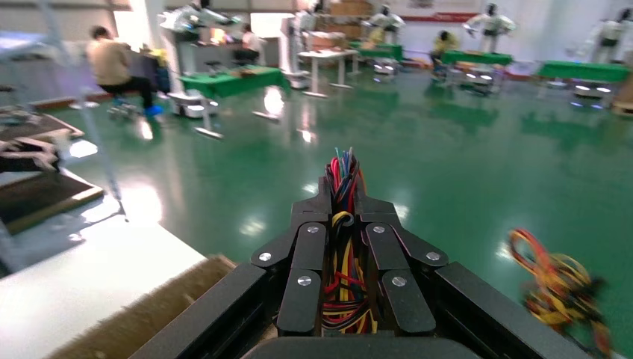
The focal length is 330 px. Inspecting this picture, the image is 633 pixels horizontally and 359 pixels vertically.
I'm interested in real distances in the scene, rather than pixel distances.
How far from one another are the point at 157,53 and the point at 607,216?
6507mm

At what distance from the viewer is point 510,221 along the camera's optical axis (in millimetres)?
2460

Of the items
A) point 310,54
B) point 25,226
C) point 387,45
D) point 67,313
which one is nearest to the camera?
point 67,313

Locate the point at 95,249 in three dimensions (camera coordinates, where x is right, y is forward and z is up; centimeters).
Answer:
(-73.8, 106.3, -21.7)

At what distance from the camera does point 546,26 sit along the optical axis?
20.016 feet

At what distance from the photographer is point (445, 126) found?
4.36m

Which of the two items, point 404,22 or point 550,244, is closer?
point 550,244

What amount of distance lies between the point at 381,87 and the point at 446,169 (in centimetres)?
360.9

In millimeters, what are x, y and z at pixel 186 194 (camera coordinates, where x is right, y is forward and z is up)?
(-1133, 2785, -92)

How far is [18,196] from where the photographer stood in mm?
1755

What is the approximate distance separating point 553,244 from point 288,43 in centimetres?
565.6

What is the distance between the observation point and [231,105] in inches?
208.71

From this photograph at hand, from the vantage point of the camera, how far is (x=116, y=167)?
3254 millimetres

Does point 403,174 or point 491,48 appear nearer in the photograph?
point 403,174

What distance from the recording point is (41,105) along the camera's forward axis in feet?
16.16

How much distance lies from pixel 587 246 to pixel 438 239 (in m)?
1.02

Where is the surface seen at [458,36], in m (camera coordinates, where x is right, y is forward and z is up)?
(3.070, 7.110, 3.230)

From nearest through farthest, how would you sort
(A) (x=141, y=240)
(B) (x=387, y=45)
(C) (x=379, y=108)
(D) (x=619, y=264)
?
(A) (x=141, y=240) → (D) (x=619, y=264) → (C) (x=379, y=108) → (B) (x=387, y=45)

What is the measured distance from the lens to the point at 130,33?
19.129ft

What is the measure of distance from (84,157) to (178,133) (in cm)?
271.0

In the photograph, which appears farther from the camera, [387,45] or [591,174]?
[387,45]

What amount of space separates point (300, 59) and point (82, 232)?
5845 mm

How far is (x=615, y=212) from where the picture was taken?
257.1cm
